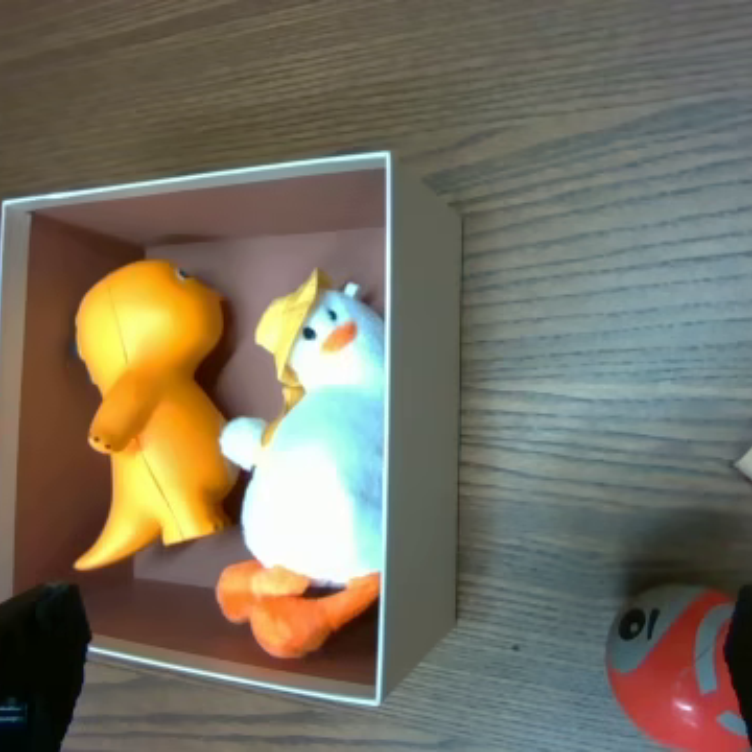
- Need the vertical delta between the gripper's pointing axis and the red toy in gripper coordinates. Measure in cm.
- 11.5 centimetres down
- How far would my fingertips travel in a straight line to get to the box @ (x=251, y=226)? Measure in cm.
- 27.5 centimetres
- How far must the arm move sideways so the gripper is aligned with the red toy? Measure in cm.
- 9.0 centimetres to the right
